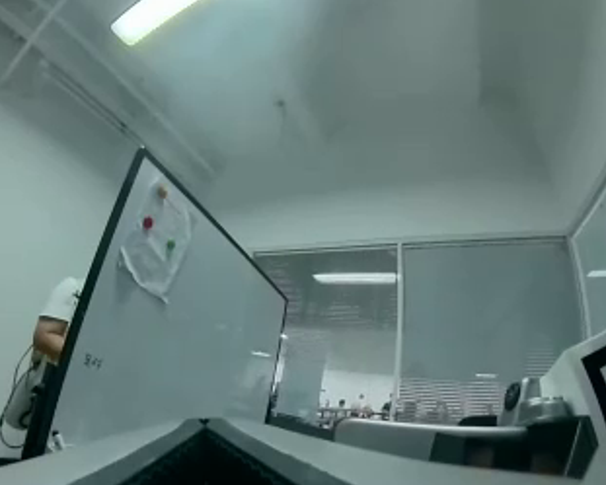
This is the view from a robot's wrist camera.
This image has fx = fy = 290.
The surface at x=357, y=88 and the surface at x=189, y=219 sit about 7.6 ft from each other.
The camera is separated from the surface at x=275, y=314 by 4.7 ft.
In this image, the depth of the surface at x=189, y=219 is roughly 2.8 ft.
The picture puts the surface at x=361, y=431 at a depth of 0.5 ft.
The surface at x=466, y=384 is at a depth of 5.4 ft.
